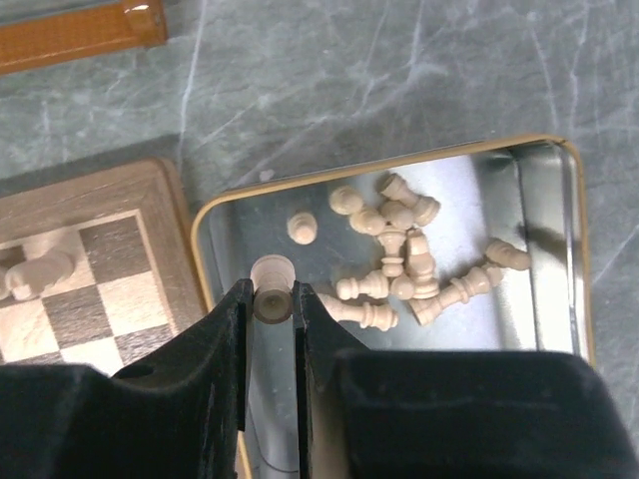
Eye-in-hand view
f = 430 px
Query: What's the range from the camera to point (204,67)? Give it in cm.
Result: Its depth is about 23.3 cm.
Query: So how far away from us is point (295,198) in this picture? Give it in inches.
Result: I'd estimate 9.7 in.
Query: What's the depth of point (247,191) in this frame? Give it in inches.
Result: Roughly 7.6 in from the viewpoint.
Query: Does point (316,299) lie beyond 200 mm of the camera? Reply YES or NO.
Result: NO
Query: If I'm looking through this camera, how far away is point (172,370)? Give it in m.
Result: Maybe 0.074 m.
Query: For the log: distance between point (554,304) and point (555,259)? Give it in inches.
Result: Estimated: 1.1 in.
